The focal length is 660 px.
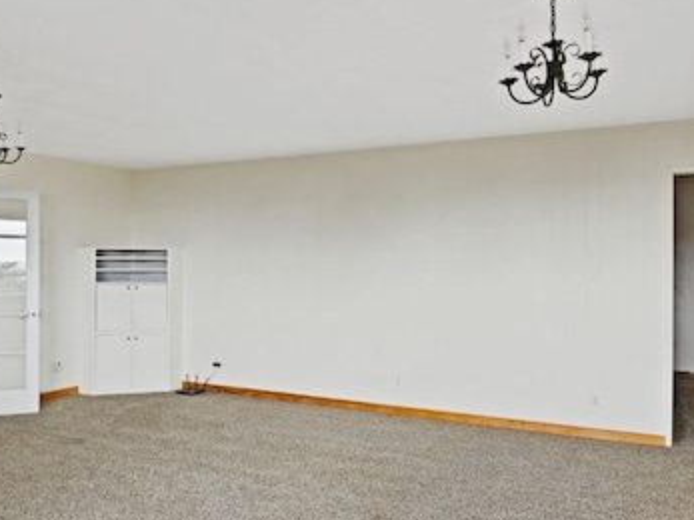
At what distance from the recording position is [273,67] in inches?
148

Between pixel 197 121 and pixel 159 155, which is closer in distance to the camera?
pixel 197 121

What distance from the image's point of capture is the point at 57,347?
675 cm

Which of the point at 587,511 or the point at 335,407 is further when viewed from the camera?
the point at 335,407

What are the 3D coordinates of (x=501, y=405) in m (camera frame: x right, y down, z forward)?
(1.33, 1.27, 5.74)

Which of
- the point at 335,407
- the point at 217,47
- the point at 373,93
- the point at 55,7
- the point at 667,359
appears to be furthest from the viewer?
the point at 335,407

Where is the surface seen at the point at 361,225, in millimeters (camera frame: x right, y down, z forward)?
(127, -334, 6441)

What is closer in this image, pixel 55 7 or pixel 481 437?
pixel 55 7

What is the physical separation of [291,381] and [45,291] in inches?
106

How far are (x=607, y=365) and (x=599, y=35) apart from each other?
297 centimetres

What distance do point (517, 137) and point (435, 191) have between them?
849 mm

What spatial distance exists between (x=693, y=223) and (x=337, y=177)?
532 centimetres

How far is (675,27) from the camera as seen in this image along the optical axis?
3199 millimetres

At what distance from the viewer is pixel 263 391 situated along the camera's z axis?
6884 millimetres

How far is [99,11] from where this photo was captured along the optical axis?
292 centimetres

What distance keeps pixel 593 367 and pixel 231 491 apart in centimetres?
312

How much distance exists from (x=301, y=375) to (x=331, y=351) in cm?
44

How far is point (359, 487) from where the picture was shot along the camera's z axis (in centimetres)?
409

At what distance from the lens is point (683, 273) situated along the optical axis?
9043mm

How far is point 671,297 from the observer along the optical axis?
5.20m

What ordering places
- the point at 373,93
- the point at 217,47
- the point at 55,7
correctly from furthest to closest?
the point at 373,93 → the point at 217,47 → the point at 55,7

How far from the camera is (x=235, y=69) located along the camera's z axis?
378cm

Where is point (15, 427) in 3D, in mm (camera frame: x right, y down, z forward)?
(-2853, 1435, 5495)
